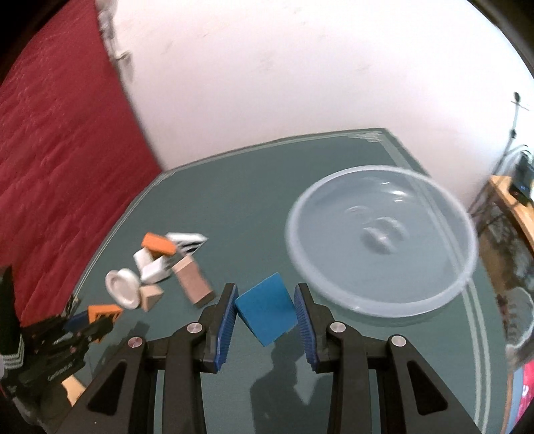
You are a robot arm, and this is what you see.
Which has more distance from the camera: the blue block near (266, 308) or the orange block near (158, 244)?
The orange block.
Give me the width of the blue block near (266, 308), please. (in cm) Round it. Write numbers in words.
Three centimetres.
